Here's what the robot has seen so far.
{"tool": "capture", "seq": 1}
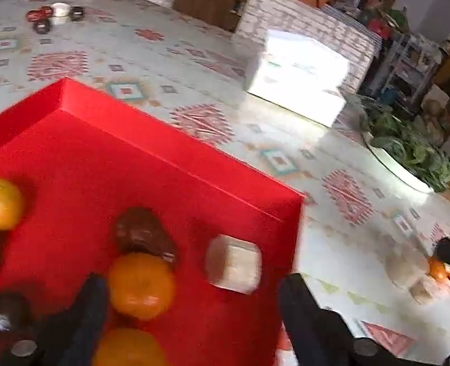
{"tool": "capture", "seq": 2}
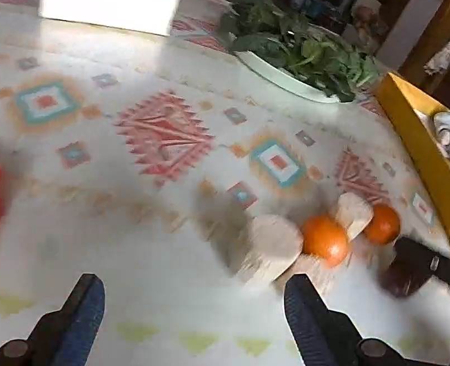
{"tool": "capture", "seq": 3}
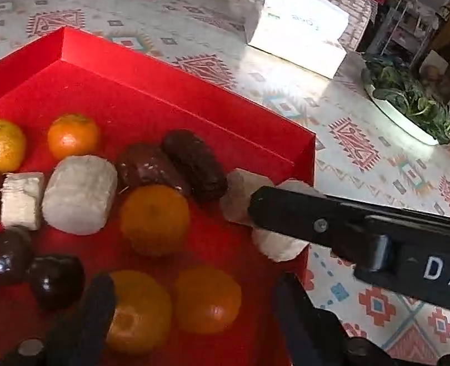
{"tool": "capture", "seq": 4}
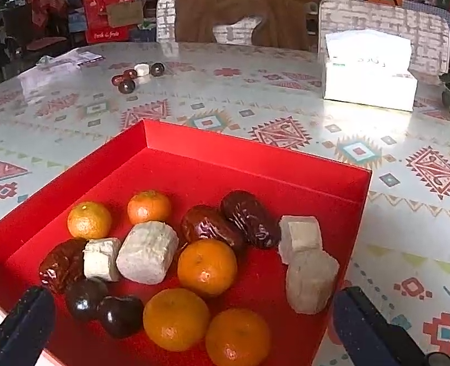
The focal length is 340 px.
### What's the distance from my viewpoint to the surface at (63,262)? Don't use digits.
Eight inches.

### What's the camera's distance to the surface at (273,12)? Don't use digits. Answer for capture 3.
Seventeen inches.

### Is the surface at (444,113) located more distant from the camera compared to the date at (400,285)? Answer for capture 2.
Yes.

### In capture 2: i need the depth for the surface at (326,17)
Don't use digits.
One hundred thirty-one inches.

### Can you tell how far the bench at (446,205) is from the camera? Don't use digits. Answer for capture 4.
Eleven inches.

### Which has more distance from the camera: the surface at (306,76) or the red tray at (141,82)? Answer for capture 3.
The surface at (306,76).

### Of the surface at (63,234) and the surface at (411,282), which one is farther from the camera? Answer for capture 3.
The surface at (63,234).

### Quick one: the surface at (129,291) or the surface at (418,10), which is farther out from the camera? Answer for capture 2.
The surface at (418,10).

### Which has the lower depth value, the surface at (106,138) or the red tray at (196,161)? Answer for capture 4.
The red tray at (196,161).

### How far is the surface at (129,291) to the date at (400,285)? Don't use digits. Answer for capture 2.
Eight inches.

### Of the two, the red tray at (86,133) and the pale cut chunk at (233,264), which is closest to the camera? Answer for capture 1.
The pale cut chunk.

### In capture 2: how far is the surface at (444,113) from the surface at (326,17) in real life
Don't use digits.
One hundred thirty-four inches.

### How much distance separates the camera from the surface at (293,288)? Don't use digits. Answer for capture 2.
Four inches.

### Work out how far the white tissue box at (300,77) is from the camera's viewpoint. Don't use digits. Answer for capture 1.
Eighteen inches.

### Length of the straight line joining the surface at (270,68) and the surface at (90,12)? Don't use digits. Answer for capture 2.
Eight inches.

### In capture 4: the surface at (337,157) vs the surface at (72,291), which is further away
The surface at (337,157).

